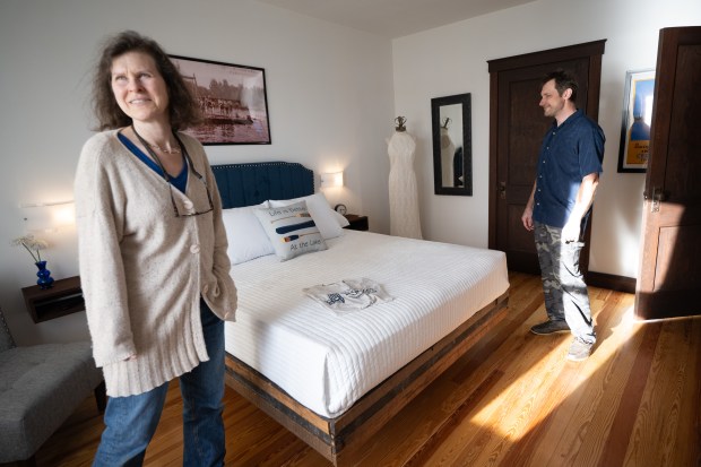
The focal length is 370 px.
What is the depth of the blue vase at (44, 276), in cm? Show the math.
Edges: (43, 260), (46, 288)
Physical size ≈ 17.0 cm
Size in the image = √((46 - 43)² + (288 - 260)²) = 28 px
Distance = focal length · physical size / size in the image = 370 · 17.0 / 28 = 224.6 cm
